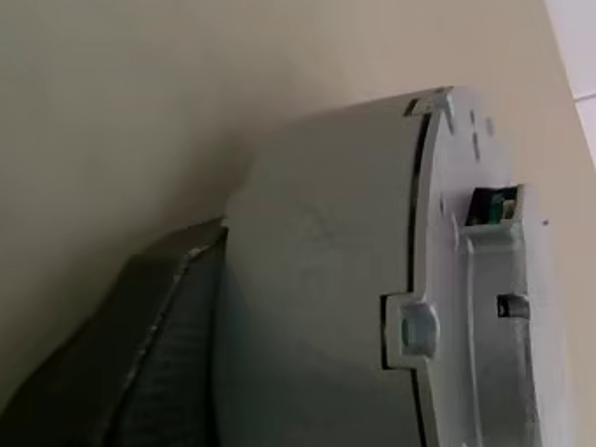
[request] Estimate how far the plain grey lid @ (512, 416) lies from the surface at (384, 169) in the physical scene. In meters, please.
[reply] Approximately 0.035 m.
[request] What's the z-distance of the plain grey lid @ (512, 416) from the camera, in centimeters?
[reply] Approximately 8.7 cm.
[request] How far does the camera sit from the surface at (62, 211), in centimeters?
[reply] Approximately 9.8 cm.
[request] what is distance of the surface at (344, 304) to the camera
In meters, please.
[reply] Approximately 0.081 m.
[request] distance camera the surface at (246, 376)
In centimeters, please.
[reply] Approximately 8.4 cm.
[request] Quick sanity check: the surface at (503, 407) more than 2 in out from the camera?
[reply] Yes.
